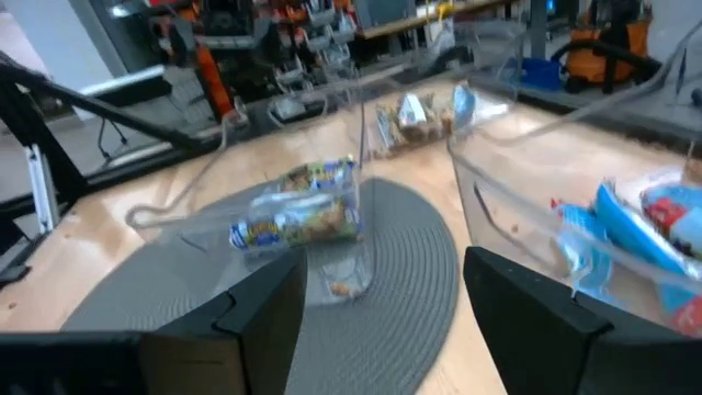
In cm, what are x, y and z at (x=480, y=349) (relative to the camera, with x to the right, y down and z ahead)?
(7.8, 9.1, 21.3)

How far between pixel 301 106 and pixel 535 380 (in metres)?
0.68

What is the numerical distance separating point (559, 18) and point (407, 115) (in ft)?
12.49

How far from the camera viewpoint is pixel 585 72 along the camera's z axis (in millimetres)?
2403

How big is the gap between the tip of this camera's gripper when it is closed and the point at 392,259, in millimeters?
195

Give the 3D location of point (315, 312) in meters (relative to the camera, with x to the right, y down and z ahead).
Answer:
(-0.028, 0.085, 0.269)

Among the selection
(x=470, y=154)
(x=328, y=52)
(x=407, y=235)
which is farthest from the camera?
(x=328, y=52)

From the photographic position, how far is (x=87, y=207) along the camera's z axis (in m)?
0.59

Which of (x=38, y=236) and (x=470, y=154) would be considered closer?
(x=470, y=154)

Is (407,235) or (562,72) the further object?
(562,72)

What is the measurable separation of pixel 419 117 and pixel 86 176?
647mm

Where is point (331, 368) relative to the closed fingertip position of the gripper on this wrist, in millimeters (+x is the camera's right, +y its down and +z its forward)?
(-24, 89, 117)

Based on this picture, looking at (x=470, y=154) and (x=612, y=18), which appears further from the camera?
(x=612, y=18)

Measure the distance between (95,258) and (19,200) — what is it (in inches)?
14.58

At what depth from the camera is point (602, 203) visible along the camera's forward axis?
9.95 inches

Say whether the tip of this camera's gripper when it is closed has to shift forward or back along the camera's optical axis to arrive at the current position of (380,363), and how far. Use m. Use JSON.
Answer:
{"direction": "forward", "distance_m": 0.111}

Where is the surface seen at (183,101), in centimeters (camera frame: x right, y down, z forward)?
(-122.4, -71.4, 254.9)

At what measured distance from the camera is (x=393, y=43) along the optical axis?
7.624ft

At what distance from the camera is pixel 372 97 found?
28.16 inches

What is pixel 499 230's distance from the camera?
0.984ft

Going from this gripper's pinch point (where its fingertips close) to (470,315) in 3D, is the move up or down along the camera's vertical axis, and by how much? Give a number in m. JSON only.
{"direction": "down", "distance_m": 0.059}

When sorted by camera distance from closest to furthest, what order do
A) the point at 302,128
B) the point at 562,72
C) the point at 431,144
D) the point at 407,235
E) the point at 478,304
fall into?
the point at 478,304, the point at 407,235, the point at 431,144, the point at 302,128, the point at 562,72

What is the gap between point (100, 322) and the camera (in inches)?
12.79

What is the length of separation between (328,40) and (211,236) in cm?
194.1

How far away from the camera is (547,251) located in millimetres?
265

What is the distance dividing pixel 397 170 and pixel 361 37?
1.98 meters

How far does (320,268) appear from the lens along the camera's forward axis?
0.31 meters
